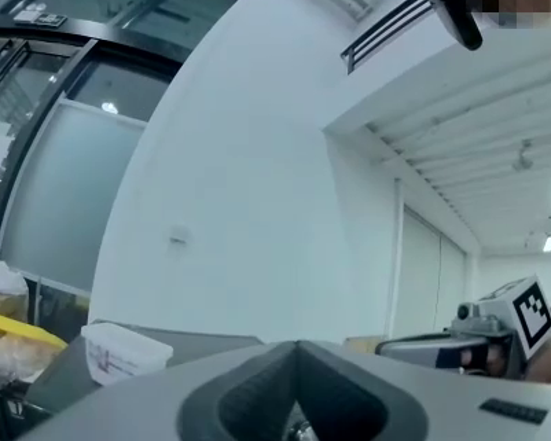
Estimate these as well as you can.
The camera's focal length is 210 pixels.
The distance from the camera to pixel (313, 221) comes out to 149.2 cm.
Measured point to point, pixel (162, 224) and pixel (223, 234) are 33.5 cm apart.
The distance between the lens and pixel (166, 351) is 29.9 cm.
For pixel (162, 269) versus pixel (286, 122), closer to the camera is pixel (162, 269).
The distance between the lens and pixel (271, 149) is 141.8 cm.
The distance between the lens and pixel (223, 234) is 118.4 cm.
